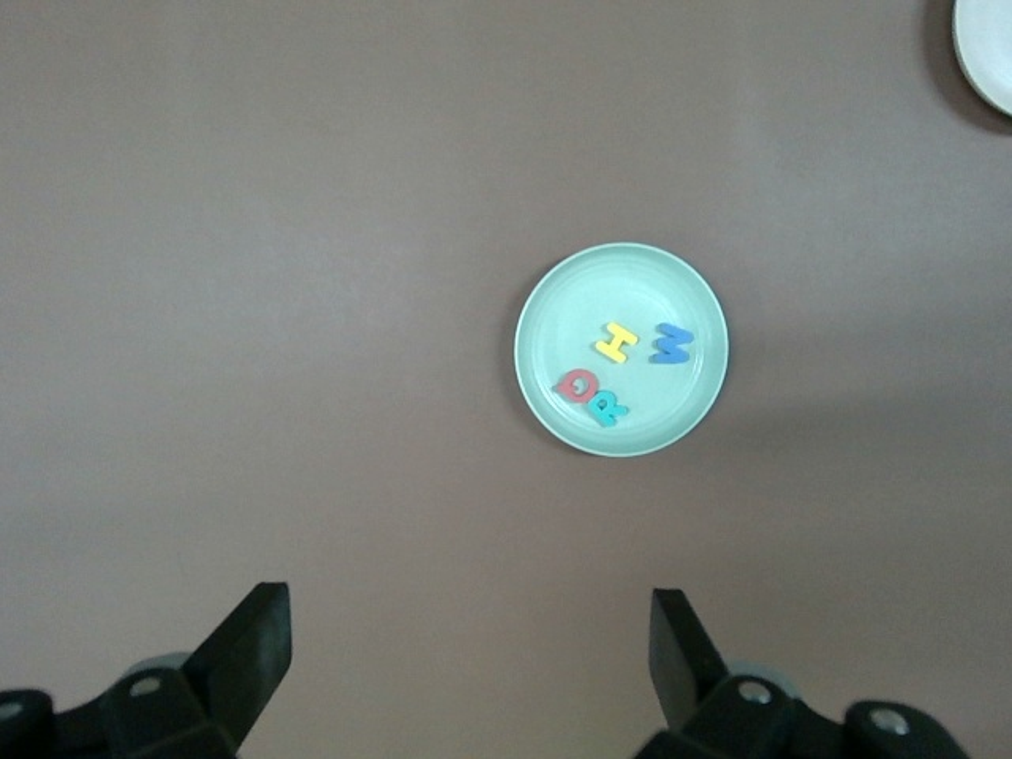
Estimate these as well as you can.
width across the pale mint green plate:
7.9 in
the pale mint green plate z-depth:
23.0 in
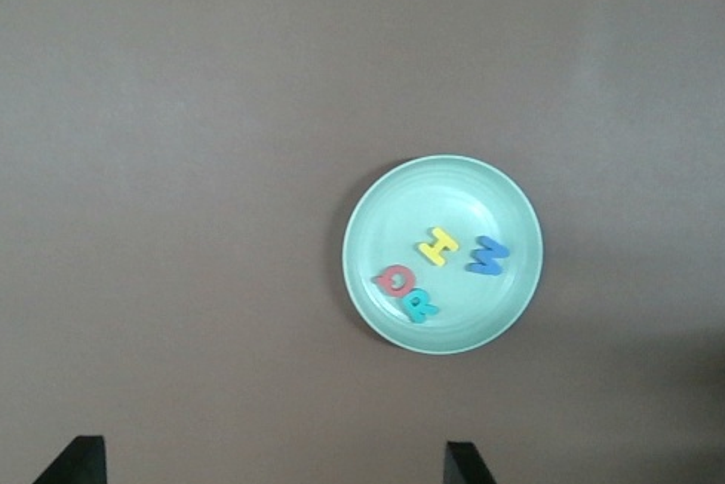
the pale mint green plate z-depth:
22.9 in
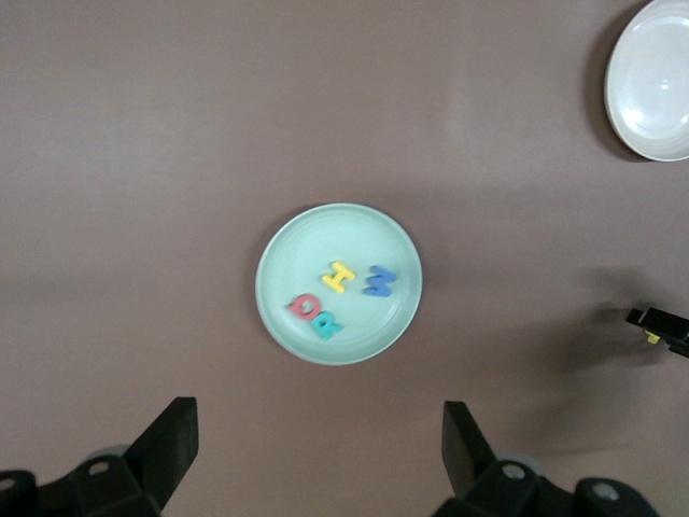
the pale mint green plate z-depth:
20.2 in
